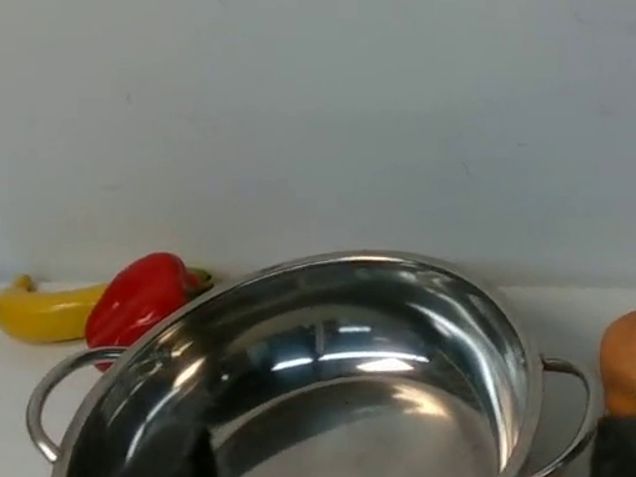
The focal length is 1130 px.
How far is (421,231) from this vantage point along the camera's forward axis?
746 mm

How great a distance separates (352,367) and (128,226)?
0.23m

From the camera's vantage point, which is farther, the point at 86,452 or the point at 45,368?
the point at 45,368

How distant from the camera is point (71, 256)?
0.87m

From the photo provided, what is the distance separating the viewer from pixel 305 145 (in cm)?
72.9

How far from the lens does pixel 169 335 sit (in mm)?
700

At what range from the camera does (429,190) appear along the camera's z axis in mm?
720

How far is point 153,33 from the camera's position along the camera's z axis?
0.71 meters

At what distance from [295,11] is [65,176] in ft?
0.80

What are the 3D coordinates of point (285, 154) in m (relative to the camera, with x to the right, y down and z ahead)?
(-0.021, -0.055, 0.739)

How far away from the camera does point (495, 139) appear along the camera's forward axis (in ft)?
2.23

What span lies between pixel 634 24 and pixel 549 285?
0.675ft

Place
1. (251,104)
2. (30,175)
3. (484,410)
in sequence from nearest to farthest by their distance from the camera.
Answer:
(484,410) < (251,104) < (30,175)

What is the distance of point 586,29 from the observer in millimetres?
608

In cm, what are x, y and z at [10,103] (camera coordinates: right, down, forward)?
(-21.1, -9.3, 78.6)

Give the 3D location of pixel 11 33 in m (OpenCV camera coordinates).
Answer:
(-0.199, -0.134, 0.744)

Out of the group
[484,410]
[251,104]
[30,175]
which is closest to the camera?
[484,410]

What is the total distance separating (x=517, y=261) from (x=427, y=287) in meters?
0.11

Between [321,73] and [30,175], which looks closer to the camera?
[321,73]

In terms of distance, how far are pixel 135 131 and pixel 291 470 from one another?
256mm

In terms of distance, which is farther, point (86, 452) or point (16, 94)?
point (16, 94)

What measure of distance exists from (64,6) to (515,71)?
0.29 meters

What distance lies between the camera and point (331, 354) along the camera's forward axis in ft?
2.27
